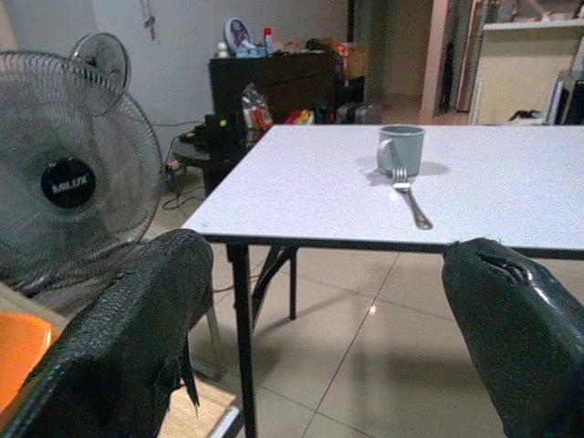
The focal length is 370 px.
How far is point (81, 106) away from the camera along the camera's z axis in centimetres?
65.5

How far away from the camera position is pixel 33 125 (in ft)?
1.972

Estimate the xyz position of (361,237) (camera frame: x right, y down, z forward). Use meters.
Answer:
(0.082, 0.020, 0.457)

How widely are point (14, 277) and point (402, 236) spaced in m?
0.681

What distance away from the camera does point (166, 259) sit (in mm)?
77

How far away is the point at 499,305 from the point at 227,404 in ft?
0.765

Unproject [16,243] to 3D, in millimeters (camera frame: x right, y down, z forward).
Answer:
(-473, 36, 626)

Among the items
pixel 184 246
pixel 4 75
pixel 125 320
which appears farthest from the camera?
pixel 4 75

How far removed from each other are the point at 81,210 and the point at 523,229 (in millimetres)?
719

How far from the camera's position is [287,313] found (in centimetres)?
121.9

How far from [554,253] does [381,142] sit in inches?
11.92

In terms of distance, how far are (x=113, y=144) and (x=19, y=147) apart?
156 mm

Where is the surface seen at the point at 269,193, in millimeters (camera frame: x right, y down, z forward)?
(-41, -44, 596)

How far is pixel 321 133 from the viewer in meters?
0.904

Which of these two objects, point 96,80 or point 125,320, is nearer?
point 125,320

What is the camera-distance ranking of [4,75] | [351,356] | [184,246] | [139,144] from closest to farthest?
[184,246] → [4,75] → [139,144] → [351,356]

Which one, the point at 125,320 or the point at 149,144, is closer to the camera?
the point at 125,320

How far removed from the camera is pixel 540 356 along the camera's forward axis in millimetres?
64

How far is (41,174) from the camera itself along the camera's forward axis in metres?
0.621

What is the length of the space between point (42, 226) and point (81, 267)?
138 mm

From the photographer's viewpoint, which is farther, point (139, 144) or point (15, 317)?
point (139, 144)

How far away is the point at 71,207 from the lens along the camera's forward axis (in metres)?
0.670

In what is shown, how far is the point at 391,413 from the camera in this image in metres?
0.913
